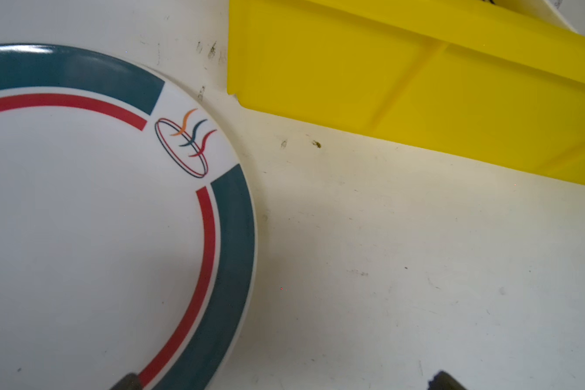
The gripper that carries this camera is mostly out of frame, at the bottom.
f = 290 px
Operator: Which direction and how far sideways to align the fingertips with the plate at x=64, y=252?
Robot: Left: 10.4 centimetres
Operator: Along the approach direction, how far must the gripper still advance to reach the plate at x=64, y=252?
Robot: 5.9 centimetres
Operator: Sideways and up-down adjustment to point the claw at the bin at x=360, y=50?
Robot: Right: 4.1 centimetres; up: 9.2 centimetres
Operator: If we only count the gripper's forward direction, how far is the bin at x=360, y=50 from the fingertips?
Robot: 10.7 centimetres
